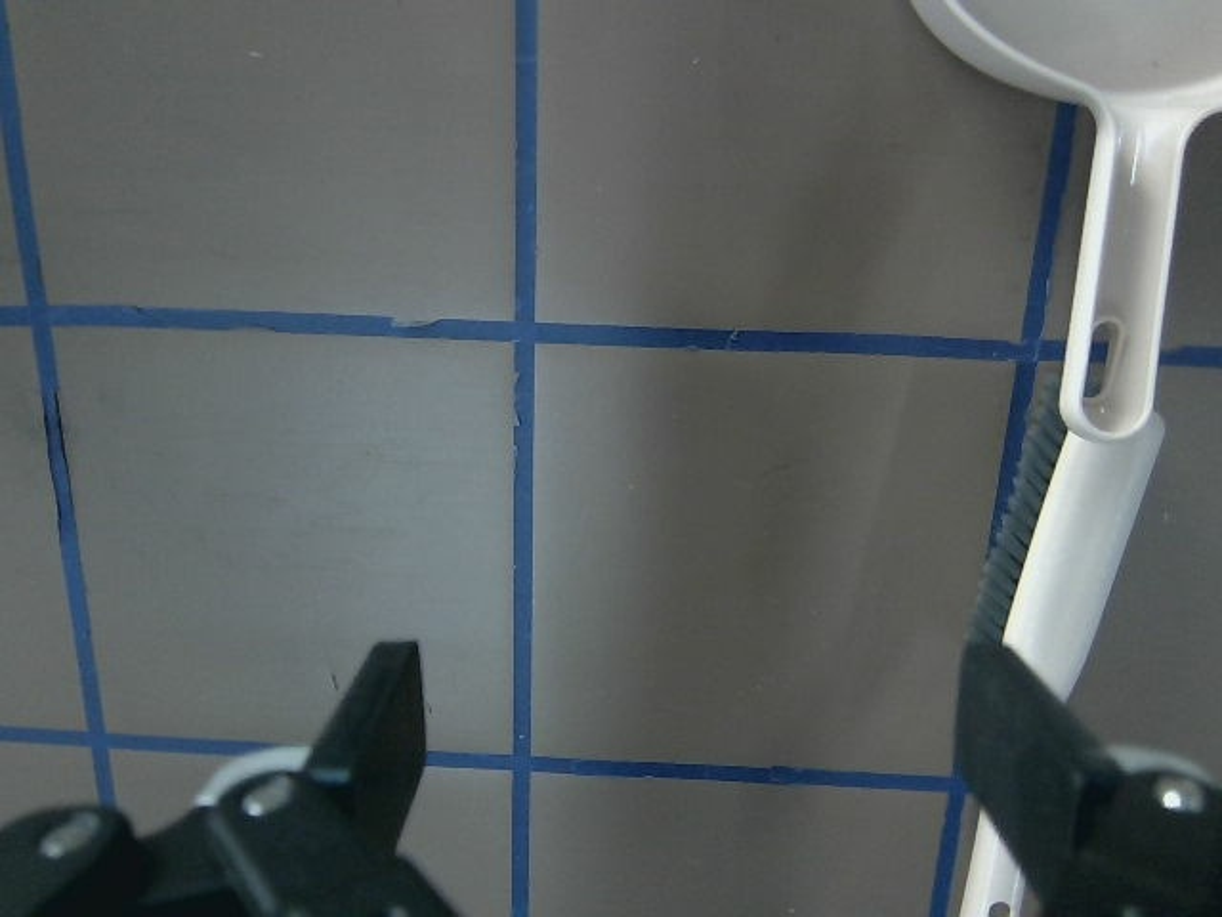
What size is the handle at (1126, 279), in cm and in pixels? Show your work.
Physical span ≈ 12.9 cm
Endpoints: (1106, 439), (1148, 109)
Span in the image = sqrt((1148 - 1106)^2 + (439 - 109)^2) = 333 px
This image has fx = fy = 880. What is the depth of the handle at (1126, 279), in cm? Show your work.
Distance = focal length * physical span / span in the image = 880 * 12.9 / 333 = 34.1 cm
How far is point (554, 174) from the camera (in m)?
0.403
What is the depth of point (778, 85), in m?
0.393
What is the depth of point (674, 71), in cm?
39.2
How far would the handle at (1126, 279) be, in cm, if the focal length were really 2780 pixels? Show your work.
Distance = focal length * physical span / span in the image = 2780 * 12.9 / 333 = 107.7 cm
